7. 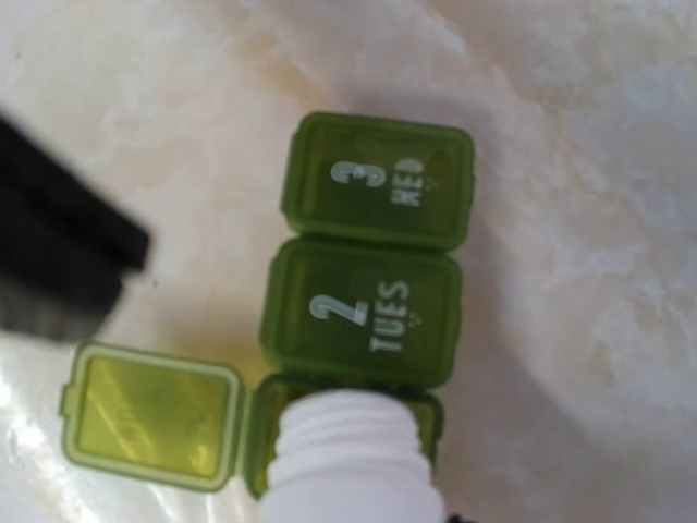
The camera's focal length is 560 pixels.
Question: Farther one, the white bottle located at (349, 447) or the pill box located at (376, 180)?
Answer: pill box

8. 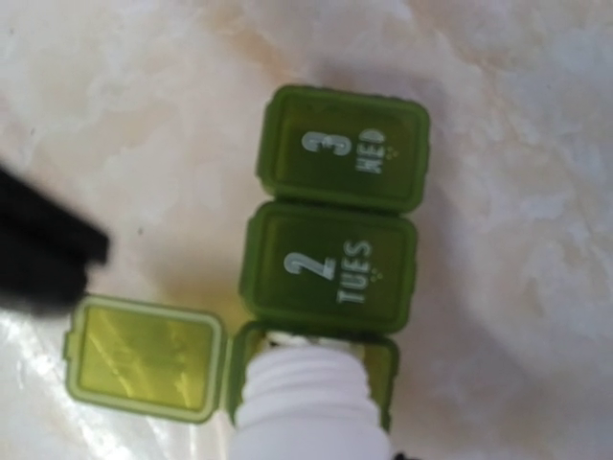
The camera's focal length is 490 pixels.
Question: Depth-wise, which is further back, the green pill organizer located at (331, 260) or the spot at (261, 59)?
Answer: spot at (261, 59)

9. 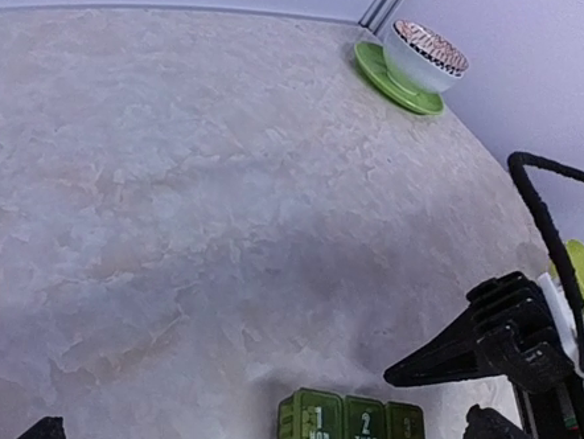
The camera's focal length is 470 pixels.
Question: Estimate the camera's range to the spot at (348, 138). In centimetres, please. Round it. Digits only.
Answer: 46

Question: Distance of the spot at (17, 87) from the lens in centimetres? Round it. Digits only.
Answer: 29

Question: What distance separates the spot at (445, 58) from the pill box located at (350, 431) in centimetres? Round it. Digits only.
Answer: 55

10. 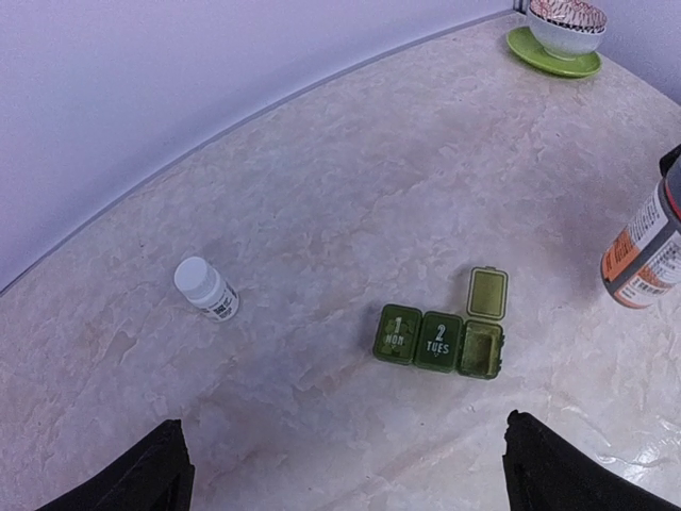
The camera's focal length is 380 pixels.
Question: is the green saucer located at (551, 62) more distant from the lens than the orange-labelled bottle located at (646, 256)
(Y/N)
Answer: Y

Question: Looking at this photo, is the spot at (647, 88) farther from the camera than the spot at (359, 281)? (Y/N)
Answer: Y

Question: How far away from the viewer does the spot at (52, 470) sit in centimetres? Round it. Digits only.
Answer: 24

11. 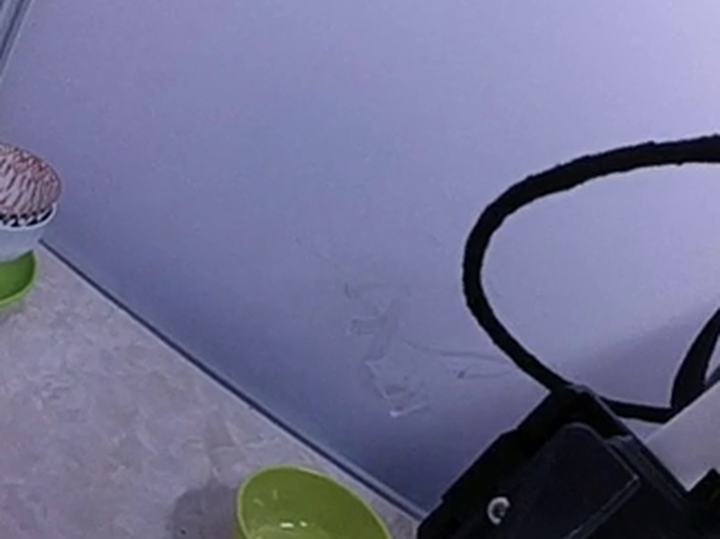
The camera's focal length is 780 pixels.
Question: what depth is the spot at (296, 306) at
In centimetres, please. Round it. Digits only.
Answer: 70

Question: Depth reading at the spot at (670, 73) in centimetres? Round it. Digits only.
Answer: 55

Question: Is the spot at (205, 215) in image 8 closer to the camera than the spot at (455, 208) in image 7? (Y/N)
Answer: N

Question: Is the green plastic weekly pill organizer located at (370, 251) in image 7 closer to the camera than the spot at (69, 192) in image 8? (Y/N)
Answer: Y

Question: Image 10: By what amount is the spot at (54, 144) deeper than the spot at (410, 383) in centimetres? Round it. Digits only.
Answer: 9

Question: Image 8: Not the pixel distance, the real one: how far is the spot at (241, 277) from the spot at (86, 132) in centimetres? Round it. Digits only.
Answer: 7

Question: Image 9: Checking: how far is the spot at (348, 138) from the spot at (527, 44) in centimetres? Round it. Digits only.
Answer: 42

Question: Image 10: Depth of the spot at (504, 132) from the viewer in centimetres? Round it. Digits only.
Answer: 37

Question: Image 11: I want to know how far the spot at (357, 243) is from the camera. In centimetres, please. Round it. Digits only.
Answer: 67

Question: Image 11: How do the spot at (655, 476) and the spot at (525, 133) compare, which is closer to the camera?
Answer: spot at (655, 476)

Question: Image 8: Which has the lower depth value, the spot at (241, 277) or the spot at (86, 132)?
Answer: spot at (241, 277)

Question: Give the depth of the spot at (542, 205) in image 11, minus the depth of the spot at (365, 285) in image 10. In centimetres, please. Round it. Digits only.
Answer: 31

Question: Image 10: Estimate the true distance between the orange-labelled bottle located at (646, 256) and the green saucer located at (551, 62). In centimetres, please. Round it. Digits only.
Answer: 40

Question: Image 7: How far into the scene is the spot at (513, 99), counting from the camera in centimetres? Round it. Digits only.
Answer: 15

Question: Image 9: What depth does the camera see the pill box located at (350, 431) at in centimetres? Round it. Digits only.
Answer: 23

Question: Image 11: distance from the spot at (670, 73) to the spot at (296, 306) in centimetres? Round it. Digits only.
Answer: 38

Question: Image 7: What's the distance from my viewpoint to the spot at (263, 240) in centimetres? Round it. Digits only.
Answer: 14

